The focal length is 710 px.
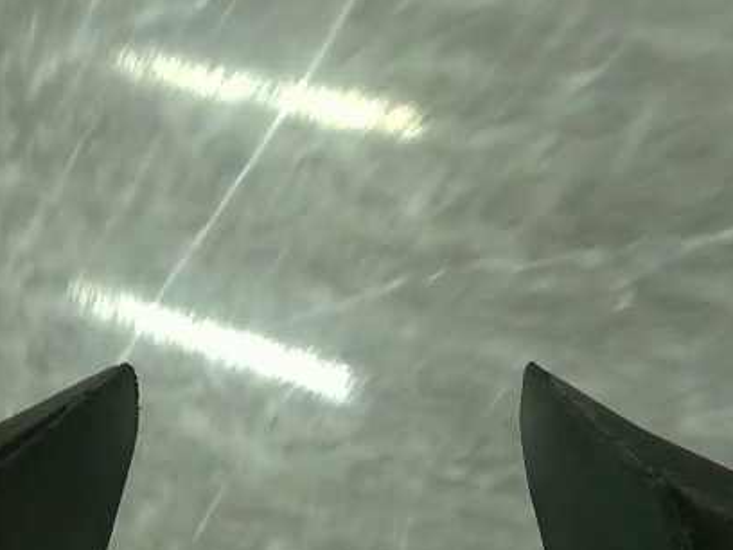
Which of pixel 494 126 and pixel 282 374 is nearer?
pixel 494 126

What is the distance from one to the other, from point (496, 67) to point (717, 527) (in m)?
0.23

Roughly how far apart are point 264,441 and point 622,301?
0.529 ft

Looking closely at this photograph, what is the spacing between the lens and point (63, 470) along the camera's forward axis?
111 millimetres

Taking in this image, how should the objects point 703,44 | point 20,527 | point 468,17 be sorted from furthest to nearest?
point 468,17
point 703,44
point 20,527

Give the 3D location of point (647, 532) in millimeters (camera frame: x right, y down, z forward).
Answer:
(34, 31, 85)

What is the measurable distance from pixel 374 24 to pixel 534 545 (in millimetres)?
219

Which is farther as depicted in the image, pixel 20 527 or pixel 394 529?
pixel 394 529

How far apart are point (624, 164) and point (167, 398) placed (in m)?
0.22

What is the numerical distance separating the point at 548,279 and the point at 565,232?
0.062ft

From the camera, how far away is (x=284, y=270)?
0.30 metres

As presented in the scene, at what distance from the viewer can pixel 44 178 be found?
0.33m

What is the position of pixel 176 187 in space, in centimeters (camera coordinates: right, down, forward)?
(-8.5, -3.9, 31.4)

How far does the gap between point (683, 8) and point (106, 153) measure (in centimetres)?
24.5

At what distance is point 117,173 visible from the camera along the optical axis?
1.057 ft

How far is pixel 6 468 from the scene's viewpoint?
9.3cm

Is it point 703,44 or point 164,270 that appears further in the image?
point 164,270

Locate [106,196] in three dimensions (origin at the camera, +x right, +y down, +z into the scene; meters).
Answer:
(-0.120, -0.036, 0.324)

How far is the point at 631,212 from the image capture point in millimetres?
265

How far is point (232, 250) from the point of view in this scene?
30.9 centimetres

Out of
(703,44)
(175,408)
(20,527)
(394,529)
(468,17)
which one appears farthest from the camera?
(175,408)

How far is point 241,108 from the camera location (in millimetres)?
304

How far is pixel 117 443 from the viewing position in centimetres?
13.6
